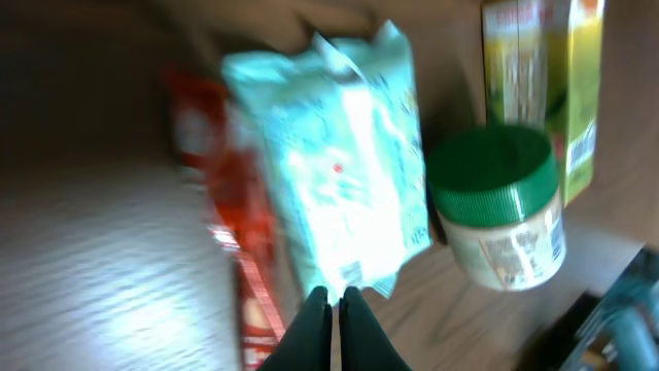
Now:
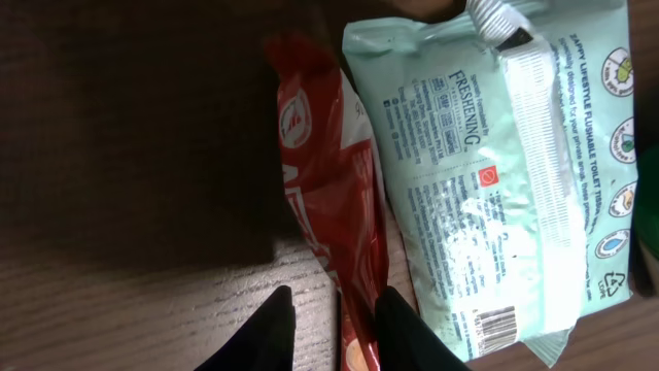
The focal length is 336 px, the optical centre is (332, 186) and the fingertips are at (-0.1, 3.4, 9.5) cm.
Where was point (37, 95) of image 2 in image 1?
out of view
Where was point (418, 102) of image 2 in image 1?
[287, 117]
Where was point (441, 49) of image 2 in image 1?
[302, 81]
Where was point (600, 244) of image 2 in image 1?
[409, 210]
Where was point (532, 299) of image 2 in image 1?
[370, 253]
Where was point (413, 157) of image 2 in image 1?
[285, 156]
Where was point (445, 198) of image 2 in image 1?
[308, 185]
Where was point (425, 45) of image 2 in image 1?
[292, 78]
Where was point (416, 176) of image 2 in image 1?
[288, 170]
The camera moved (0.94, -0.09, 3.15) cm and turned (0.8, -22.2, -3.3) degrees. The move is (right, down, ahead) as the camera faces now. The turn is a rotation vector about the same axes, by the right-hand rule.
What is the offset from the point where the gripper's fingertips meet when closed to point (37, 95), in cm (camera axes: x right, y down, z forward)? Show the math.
Same point in image 1: out of view, so can't triangulate
Estimated depth ≈ 8.4 cm
Right of the camera = (x − centre x) × depth ÷ focal length = (37 − 332) × 8.4 ÷ 336 = -7.4 cm
Down from the camera = (y − centre y) × depth ÷ focal length = (95 − 186) × 8.4 ÷ 336 = -2.3 cm
From the fingertips = (right, down, depth) − fingertips = (-7.4, -2.3, 8.4) − (-0.1, 3.4, 9.5) = (-7.3, -5.7, -1.1) cm
If I closed now, would that point be between the fingertips? no
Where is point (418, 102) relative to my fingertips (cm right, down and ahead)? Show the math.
Same point in image 1: (287, 117)
Lens distortion: small
Without the rotation = (287, 117) rotated by (-0.8, 22.2, 3.3) degrees = (423, 122)
Shift in y = 122 − 102 = 20 px
Pixels from centre = 122 − 186 = -64 px
Depth = (focal length × move down − pixels from centre × move ahead) ÷ shift = (336 × (-0.09) − (-64) × 3.15) ÷ 20 = (-30.24 − (-201.6)) ÷ 20 = 171.36 ÷ 20 = 8.6 cm
Right of the camera = (x − centre x) × depth ÷ focal length = (418 − 332) × 8.6 ÷ 336 = 2.2 cm
Down from the camera = (y − centre y) × depth ÷ focal length = (102 − 186) × 8.6 ÷ 336 = -2.1 cm
From the fingertips = (right, down, depth) − fingertips = (2.2, -2.1, 8.6) − (-0.1, 3.4, 9.5) = (2.3, -5.5, -0.9) cm
If I closed now, would that point be between the fingertips? no
